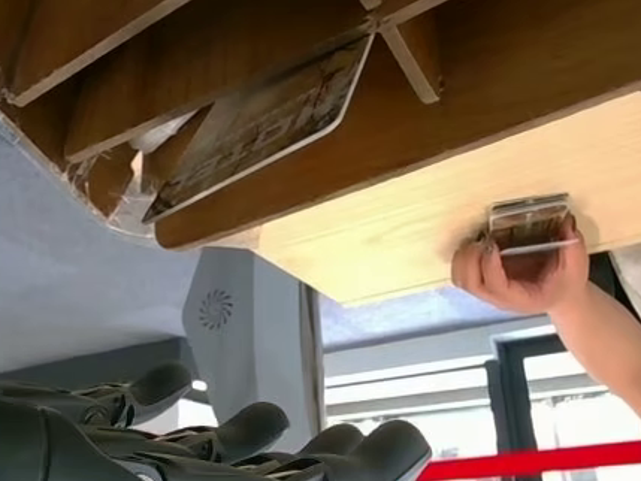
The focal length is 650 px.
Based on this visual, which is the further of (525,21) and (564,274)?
(564,274)

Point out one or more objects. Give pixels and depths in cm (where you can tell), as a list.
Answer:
- small brown stand [532,223]: 49.7 cm
- card [262,126]

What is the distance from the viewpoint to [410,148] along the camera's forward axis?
133 millimetres

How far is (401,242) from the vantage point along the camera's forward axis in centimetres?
54.8

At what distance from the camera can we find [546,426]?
3615mm

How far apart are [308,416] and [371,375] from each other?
2421 millimetres

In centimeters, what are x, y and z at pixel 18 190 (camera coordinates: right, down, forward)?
(-91.0, -15.2, 186.3)

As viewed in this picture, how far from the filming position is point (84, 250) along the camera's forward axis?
2281 mm

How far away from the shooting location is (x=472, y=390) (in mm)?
3793

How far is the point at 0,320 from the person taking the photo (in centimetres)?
291.3

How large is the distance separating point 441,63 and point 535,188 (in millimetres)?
359

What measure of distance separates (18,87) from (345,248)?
41.7 centimetres

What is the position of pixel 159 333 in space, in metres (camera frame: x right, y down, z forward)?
(-0.842, 0.486, 3.256)

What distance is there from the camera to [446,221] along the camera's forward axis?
0.51 meters

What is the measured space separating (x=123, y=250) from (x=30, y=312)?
861 millimetres

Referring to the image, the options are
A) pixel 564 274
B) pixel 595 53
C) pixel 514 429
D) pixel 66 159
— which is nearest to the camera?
pixel 595 53

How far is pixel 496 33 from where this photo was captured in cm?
13.1

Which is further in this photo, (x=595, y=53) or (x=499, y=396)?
(x=499, y=396)
